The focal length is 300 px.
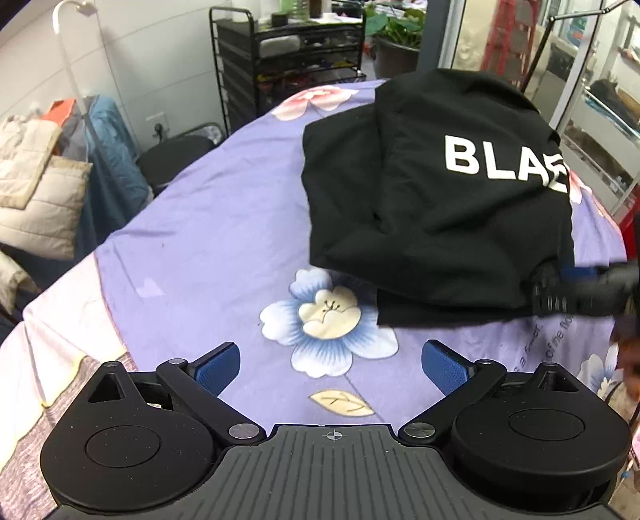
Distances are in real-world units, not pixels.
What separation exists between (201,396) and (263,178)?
1.260 feet

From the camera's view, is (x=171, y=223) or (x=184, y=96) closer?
(x=171, y=223)

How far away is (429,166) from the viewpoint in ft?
0.940

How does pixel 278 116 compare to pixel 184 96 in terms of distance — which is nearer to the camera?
pixel 278 116

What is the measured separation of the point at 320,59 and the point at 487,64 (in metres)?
1.502

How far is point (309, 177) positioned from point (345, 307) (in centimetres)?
16.6

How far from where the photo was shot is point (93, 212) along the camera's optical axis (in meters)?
0.583

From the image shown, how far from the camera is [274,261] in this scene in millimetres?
354

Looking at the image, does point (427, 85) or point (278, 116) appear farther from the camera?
point (278, 116)

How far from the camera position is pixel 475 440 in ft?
0.164

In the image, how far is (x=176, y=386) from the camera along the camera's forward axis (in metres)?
0.079

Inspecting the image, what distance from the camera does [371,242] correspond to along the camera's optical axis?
27.2cm

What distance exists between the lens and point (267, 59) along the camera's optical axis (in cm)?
62.1

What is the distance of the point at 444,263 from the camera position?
265mm

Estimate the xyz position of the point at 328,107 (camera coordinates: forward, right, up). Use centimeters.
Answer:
(45.8, 0.1, 27.5)

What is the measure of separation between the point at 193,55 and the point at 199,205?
3.084 ft

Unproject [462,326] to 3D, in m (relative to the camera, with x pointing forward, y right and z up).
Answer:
(0.296, 0.144, -0.061)

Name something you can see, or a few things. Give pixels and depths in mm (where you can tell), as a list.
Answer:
- dark round chair [172, 160]: 854 mm
- lilac flower-printed bedsheet [224, 240]: 374 mm
- black wire shelving rack [288, 60]
